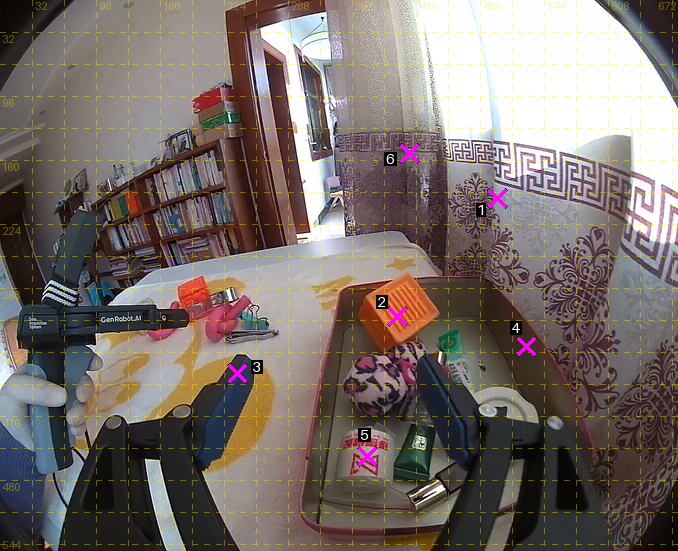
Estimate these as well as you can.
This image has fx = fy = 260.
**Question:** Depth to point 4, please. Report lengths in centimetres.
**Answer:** 18.2cm

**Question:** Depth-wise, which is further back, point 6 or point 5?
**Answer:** point 6

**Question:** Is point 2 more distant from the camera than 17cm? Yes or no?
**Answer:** yes

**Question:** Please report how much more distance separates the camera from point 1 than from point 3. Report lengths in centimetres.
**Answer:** 13.9cm

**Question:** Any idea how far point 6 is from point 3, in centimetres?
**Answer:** 57.6cm

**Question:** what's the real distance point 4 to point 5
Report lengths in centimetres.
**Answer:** 16.7cm

